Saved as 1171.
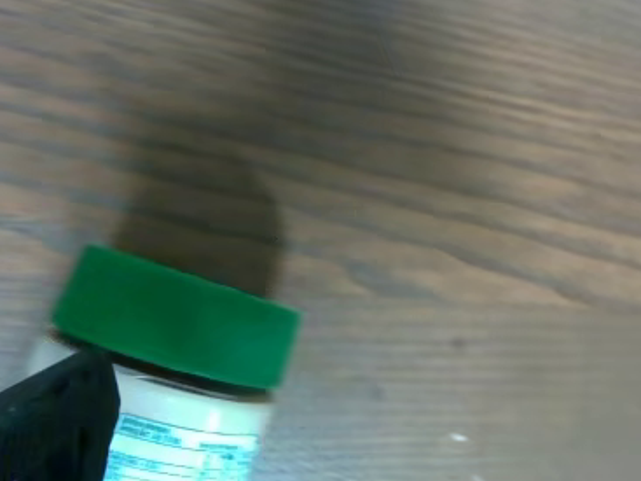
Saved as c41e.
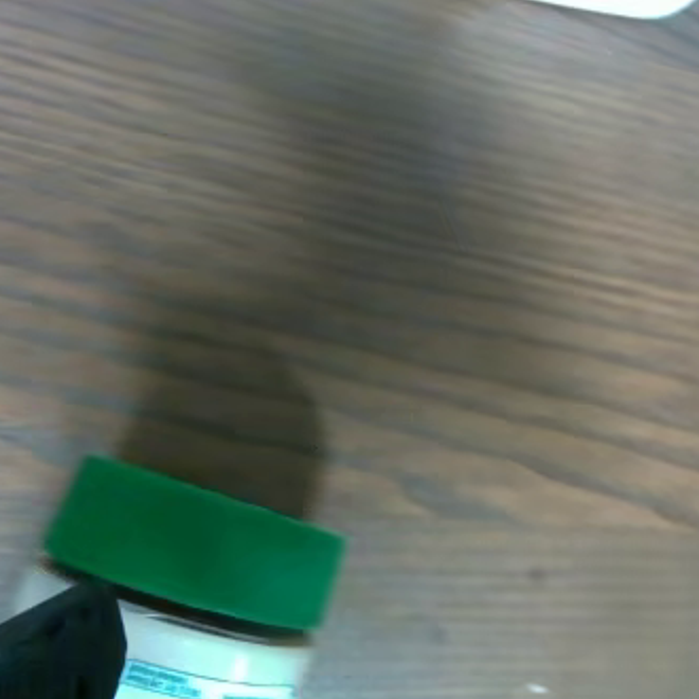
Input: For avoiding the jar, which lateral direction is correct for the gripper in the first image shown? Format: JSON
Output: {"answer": "right"}
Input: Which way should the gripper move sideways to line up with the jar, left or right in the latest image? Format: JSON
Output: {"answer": "left"}
